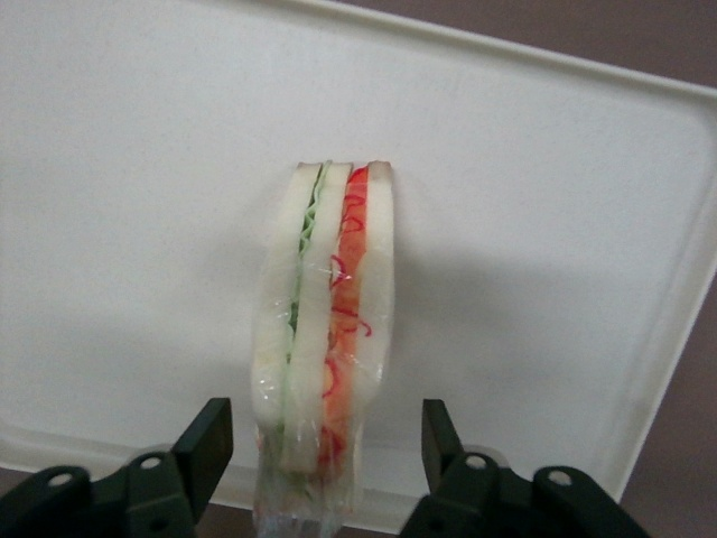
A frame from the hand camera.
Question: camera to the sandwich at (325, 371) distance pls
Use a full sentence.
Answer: From the viewpoint of this photo, the sandwich at (325, 371) is 0.138 metres away.

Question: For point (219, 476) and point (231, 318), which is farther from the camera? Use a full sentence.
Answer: Looking at point (219, 476) and point (231, 318), the one further back is point (231, 318).

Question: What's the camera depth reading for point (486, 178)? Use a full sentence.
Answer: In camera coordinates, point (486, 178) has a depth of 0.212 metres.

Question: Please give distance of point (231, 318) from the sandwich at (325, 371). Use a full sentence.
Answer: From point (231, 318) to the sandwich at (325, 371) it is 0.110 metres.

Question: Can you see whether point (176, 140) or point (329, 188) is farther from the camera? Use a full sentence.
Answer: Ranking point (176, 140) and point (329, 188) by depth, the farther comes out as point (176, 140).

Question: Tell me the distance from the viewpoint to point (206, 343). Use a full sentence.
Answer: Point (206, 343) is at a depth of 0.235 metres.

